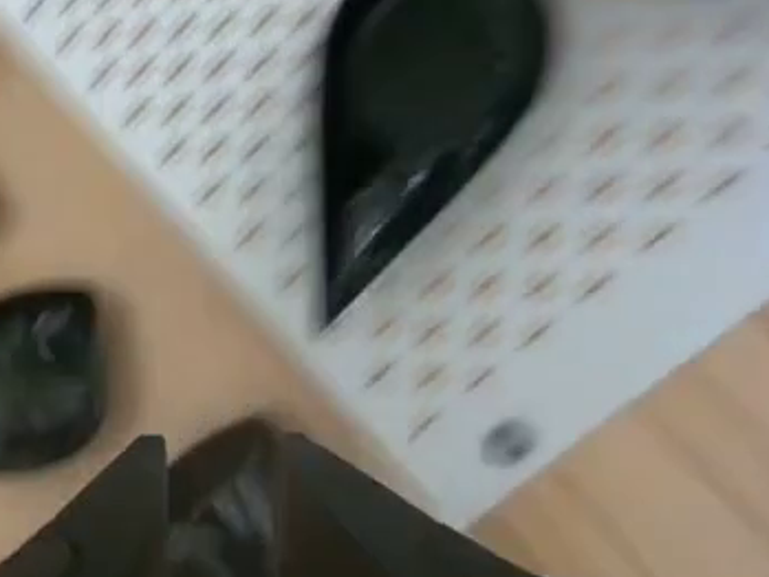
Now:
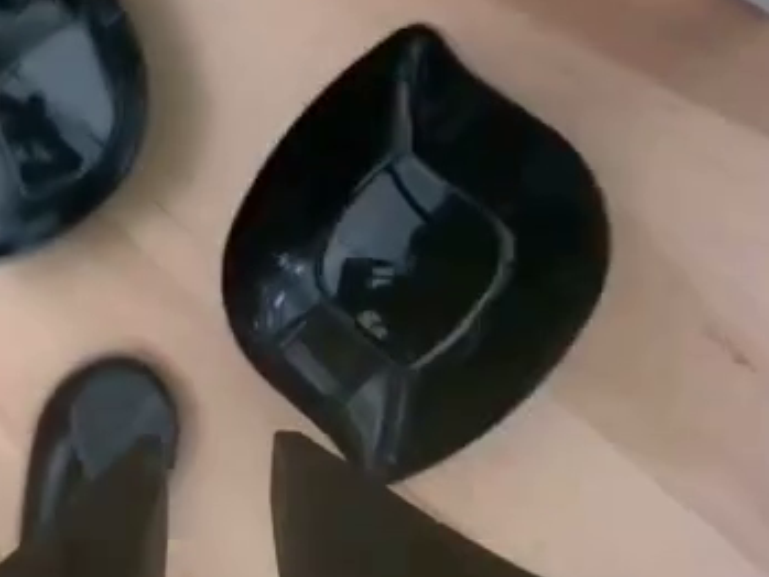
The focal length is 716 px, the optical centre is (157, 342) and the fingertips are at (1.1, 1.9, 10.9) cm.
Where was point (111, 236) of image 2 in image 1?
[71, 470]
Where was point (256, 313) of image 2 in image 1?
[166, 539]
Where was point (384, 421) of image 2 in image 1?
out of view
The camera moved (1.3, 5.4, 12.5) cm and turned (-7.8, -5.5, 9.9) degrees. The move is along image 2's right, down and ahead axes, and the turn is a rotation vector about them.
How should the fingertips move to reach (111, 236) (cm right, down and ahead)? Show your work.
Same point in image 1: (71, 470)
Lens distortion: small
With the camera's turn undone = (71, 470) rotated by (7.8, 5.5, -9.9) degrees = (155, 378)
Disparity in y = 378 - 236 = 142 px
Pixels from centre = 378 - 342 = 36 px
Depth = (focal length * move down - pixels from centre * move ahead) / disparity = (716 * 5.4 - 36 * 12.5) / 142 = (3866.4 - 450) / 142 = 3416.4 / 142 = 24.1 cm
Right of the camera = (x - centre x) * depth / focal length = (111 - 157) * 24.1 / 716 = -1.5 cm
Down from the camera = (y - centre y) * depth / focal length = (236 - 342) * 24.1 / 716 = -3.6 cm
Offset = (right, down, depth) - fingertips = (-1.5, -3.6, 24.1) - (1.1, 1.9, 10.9) = (-2.6, -5.5, 13.2) cm
Between the fingers? no
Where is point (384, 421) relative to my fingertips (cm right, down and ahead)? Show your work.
Same point in image 1: out of view, so can't triangulate
Depth by eye ≈ 19.1 cm
Right of the camera = (x - centre x) * depth / focal length = (384 - 157) * 19.1 / 716 = 6.1 cm
Down from the camera = (y - centre y) * depth / focal length = (421 - 342) * 19.1 / 716 = 2.1 cm
Offset = (right, down, depth) - fingertips = (6.1, 2.1, 19.1) - (1.1, 1.9, 10.9) = (5.0, 0.2, 8.2) cm
Between the fingers? no
